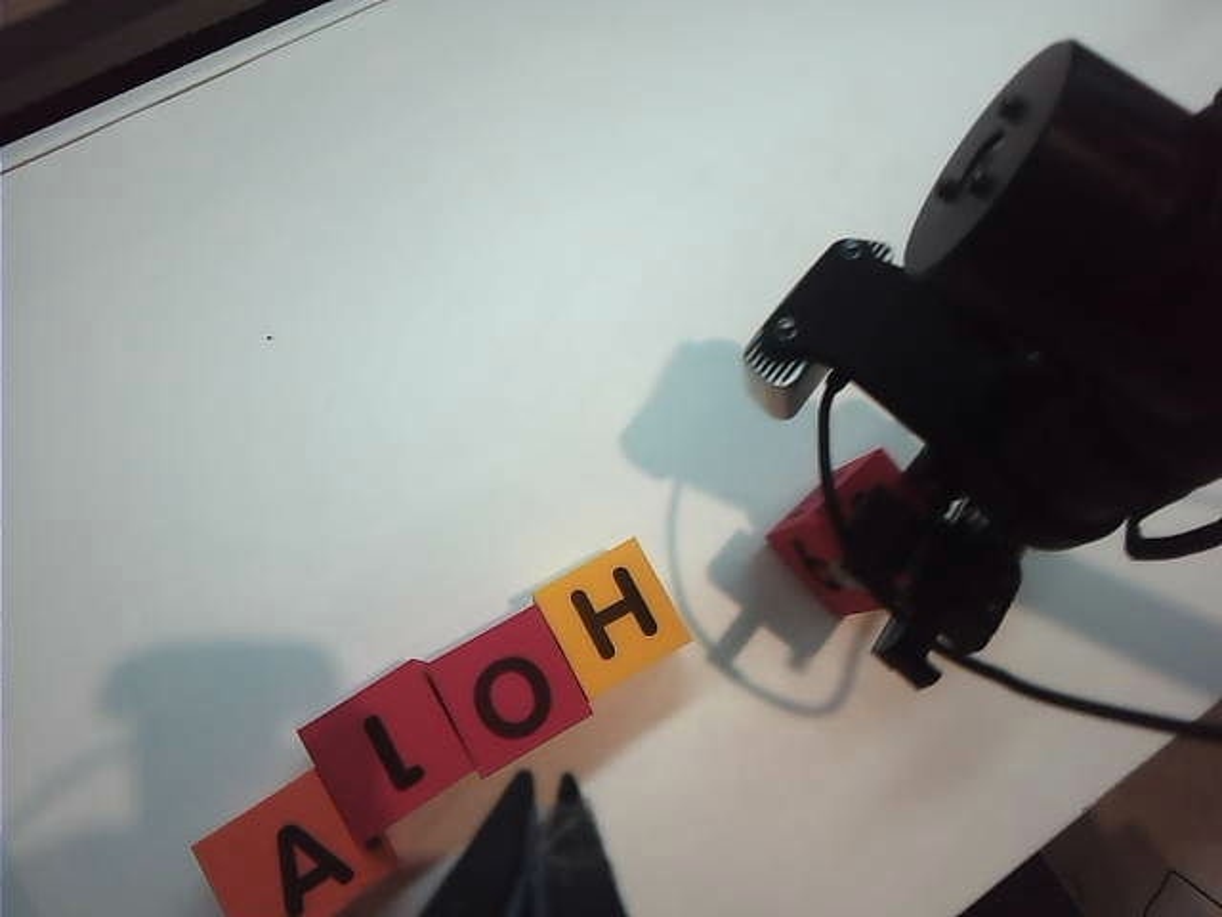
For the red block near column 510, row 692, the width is 51 millimeters.
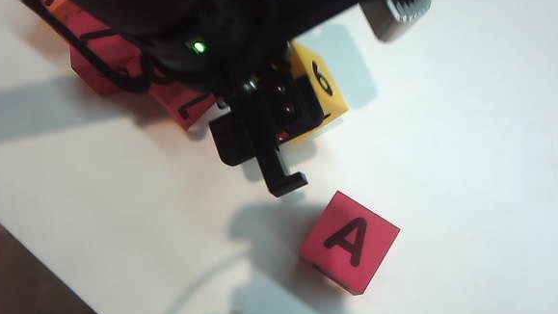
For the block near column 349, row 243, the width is 49 millimeters.
